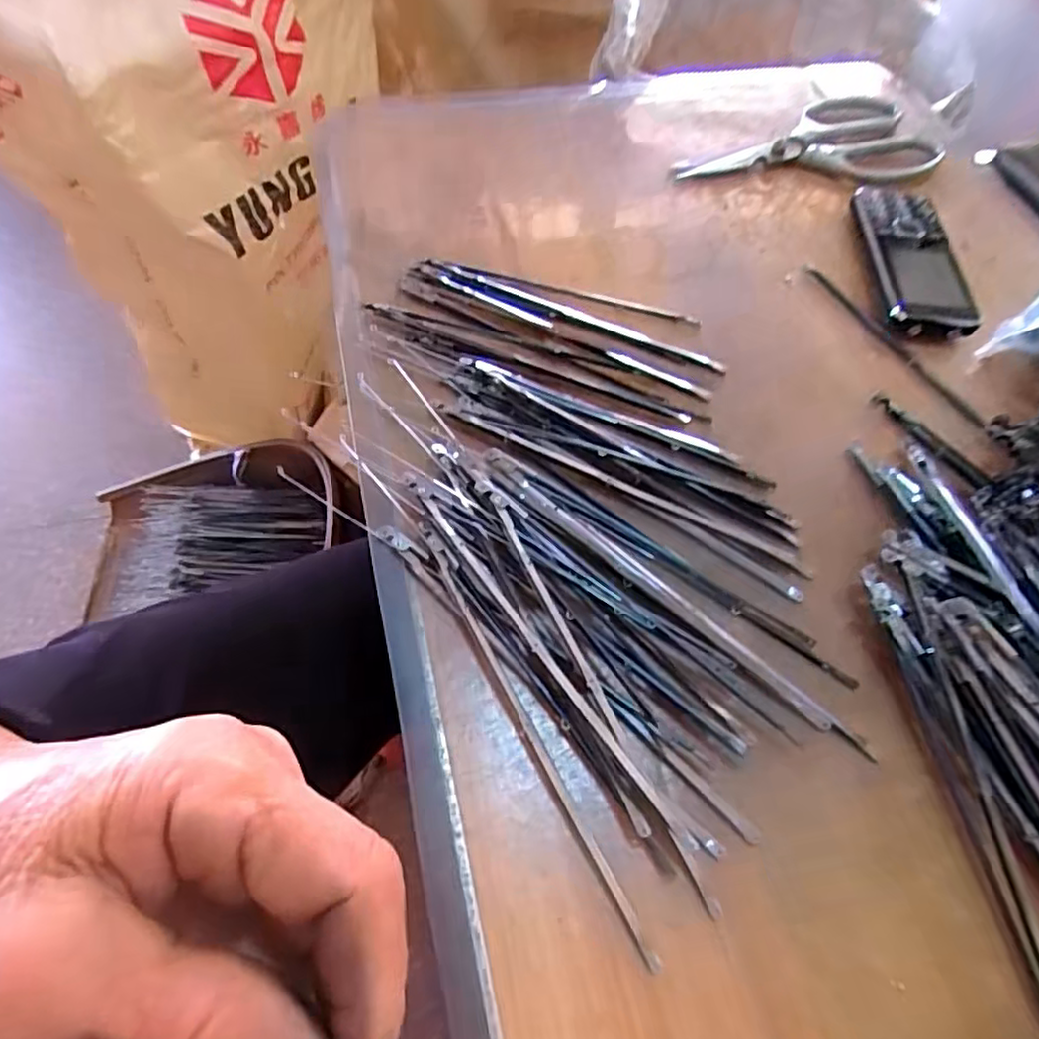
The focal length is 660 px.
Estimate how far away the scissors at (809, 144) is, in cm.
47.7
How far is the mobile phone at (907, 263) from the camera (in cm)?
41.2
